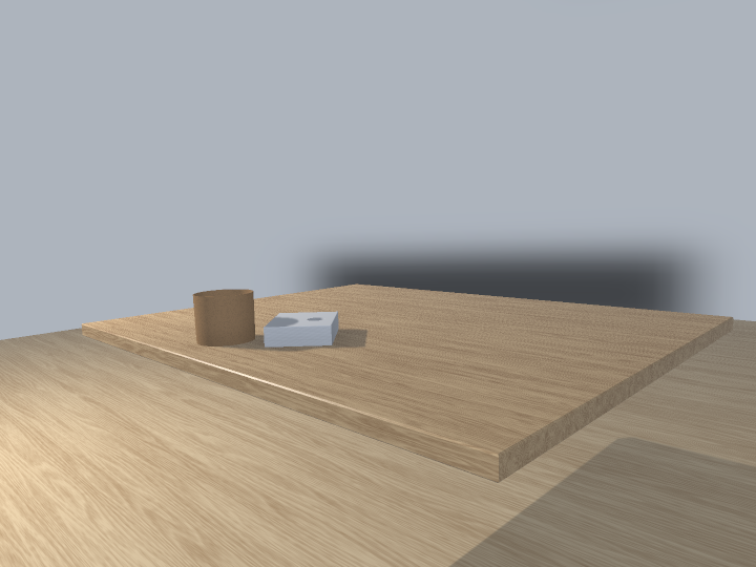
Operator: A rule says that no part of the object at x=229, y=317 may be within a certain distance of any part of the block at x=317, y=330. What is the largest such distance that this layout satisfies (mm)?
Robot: About 34 mm.
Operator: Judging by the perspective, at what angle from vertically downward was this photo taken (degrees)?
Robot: About 83 degrees.
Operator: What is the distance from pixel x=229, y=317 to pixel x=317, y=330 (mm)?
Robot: About 170 mm.
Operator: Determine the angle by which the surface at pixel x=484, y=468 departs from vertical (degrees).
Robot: About 0 degrees.
